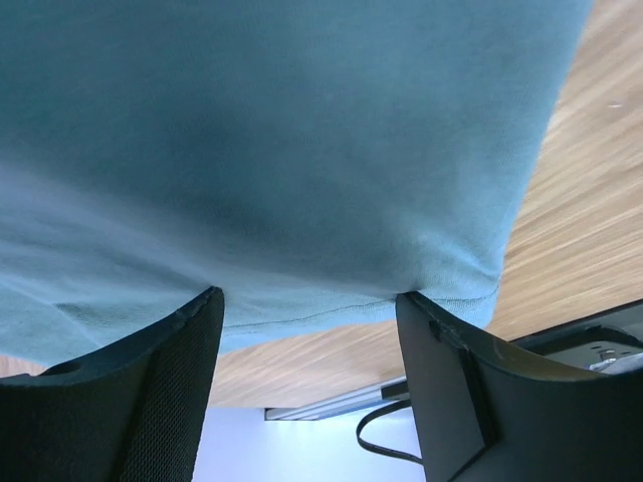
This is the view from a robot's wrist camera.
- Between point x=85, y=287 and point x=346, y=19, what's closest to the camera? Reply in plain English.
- Comparing how far point x=85, y=287 and point x=346, y=19 are from the camera, the nearer is point x=346, y=19.
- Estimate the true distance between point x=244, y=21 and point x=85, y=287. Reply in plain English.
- A string stretched from point x=244, y=21 to point x=85, y=287 would measure 10.9cm.
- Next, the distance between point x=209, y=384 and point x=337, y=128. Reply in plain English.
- In the real scene, point x=209, y=384 and point x=337, y=128 are separated by 9.1cm, point to point.
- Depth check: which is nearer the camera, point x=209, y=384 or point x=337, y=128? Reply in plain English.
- Between point x=209, y=384 and point x=337, y=128, the lens is nearest to point x=337, y=128.
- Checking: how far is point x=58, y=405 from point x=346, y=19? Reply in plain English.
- The direct distance between point x=58, y=405 and point x=346, y=19 works out to 7.1cm.
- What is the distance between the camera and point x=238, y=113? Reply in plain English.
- Point x=238, y=113 appears at a camera distance of 7.8cm.
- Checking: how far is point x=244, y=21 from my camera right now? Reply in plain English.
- Point x=244, y=21 is at a depth of 6.3cm.
